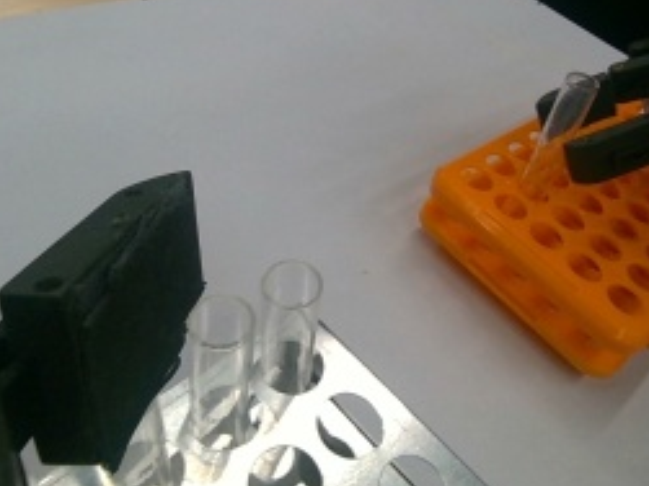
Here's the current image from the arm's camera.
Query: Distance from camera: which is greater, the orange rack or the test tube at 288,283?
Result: The orange rack
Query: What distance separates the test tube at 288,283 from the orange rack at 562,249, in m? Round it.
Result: 0.17 m
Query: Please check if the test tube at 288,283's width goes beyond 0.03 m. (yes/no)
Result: No
